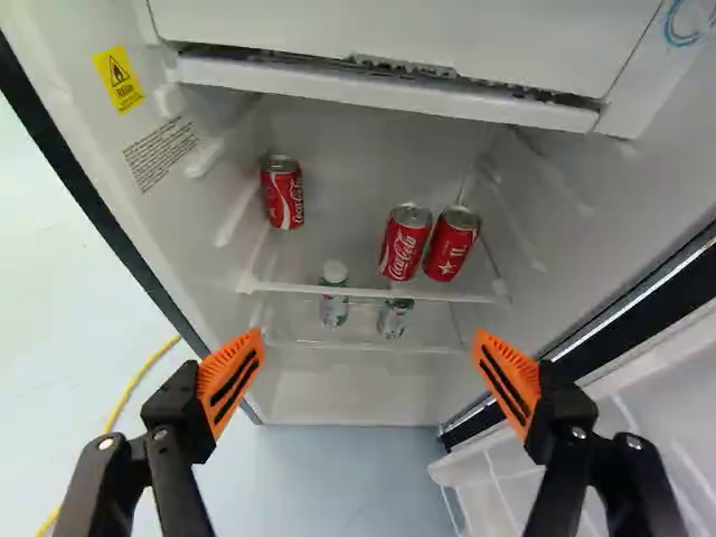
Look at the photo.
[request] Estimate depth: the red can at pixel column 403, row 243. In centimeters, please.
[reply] 34.8 centimeters
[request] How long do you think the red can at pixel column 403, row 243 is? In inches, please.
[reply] 4.4 inches
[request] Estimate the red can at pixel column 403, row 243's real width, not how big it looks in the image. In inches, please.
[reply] 2.2 inches
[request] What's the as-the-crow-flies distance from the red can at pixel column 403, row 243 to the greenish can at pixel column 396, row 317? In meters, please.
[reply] 0.179 meters
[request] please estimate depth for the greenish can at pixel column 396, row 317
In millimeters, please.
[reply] 484 millimeters
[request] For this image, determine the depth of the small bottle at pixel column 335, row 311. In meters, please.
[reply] 0.509 meters
